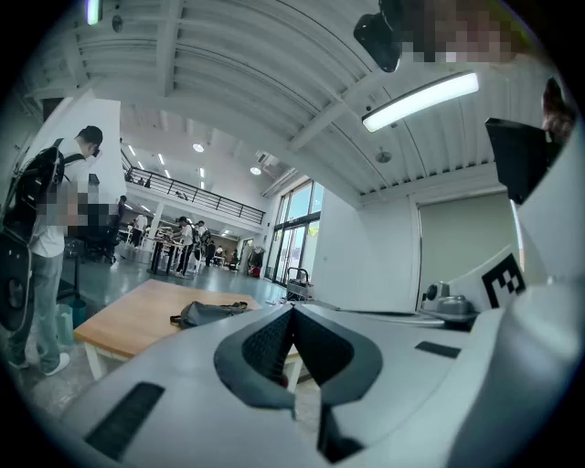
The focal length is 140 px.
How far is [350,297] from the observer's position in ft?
8.58

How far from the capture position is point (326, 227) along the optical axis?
3.79 m

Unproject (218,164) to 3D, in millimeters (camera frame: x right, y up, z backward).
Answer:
(-3745, 3672, -6187)

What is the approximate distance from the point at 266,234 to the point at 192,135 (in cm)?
616.0

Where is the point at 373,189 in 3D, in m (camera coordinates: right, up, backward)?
(1.784, 1.002, -2.646)

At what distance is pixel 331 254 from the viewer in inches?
133.94

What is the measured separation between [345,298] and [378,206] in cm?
210.5

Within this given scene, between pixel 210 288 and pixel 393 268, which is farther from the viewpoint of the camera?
pixel 210 288

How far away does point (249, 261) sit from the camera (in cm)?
664.3

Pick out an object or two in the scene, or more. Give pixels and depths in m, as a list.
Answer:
- bag (208, 313): 0.674 m

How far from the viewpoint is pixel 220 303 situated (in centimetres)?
102.4

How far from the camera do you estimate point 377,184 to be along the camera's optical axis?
7.931 feet

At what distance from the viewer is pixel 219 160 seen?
20.184 ft

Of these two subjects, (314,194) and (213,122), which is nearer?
(213,122)

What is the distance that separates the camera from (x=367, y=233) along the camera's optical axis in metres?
2.71

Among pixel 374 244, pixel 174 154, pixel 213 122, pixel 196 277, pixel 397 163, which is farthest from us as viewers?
pixel 174 154

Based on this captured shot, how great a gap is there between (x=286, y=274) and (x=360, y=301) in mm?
3275

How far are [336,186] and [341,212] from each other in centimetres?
112.8
